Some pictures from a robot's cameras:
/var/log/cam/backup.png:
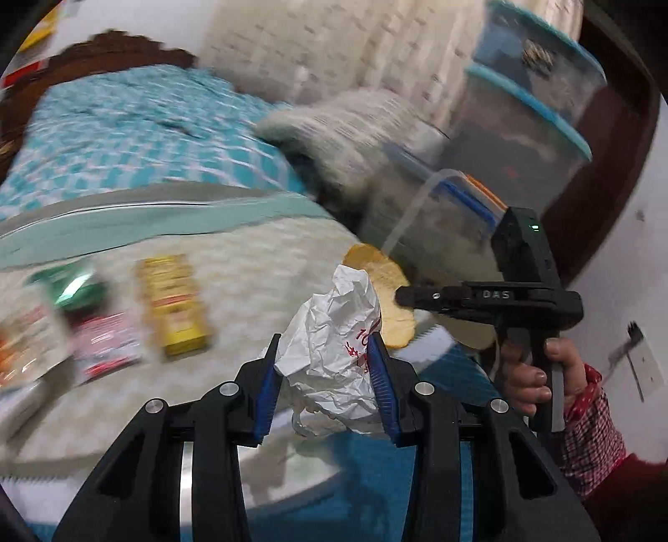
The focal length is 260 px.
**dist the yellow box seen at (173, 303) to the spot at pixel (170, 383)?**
around 81 mm

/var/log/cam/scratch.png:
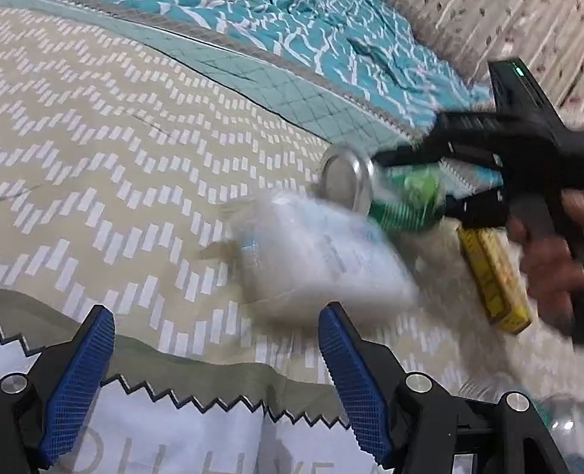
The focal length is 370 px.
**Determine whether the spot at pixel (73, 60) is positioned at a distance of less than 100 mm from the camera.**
nope

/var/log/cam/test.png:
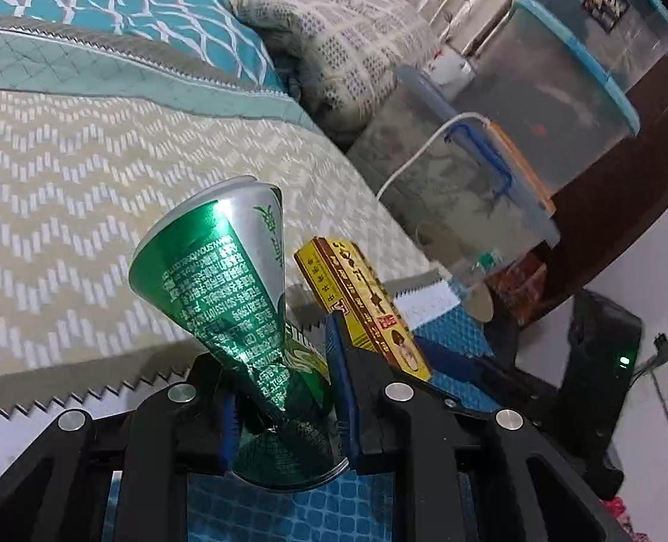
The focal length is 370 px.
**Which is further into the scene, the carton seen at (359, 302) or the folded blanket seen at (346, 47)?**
the folded blanket

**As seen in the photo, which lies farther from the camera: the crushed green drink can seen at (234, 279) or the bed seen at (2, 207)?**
the bed

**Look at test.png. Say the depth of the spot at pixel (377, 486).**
around 217 mm

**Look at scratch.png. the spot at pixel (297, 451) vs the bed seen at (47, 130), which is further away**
the bed seen at (47, 130)

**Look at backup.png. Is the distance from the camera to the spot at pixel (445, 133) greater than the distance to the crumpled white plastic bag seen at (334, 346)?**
yep

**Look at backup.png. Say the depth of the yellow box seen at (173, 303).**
around 224 mm

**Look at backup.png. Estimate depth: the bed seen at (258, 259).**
around 358 mm

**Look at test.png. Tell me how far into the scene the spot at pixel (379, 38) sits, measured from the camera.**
around 684 mm

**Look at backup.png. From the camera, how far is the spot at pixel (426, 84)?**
around 852 mm

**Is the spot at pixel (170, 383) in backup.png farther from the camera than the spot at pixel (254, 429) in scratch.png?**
yep

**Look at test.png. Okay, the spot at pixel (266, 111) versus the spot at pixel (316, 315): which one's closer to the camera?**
the spot at pixel (316, 315)

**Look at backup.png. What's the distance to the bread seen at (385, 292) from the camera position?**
around 252 mm

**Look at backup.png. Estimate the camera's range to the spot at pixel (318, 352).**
around 94 mm

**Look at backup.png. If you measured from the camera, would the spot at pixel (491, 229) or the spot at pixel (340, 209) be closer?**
the spot at pixel (491, 229)

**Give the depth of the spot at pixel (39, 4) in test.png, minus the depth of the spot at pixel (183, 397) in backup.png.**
121 mm

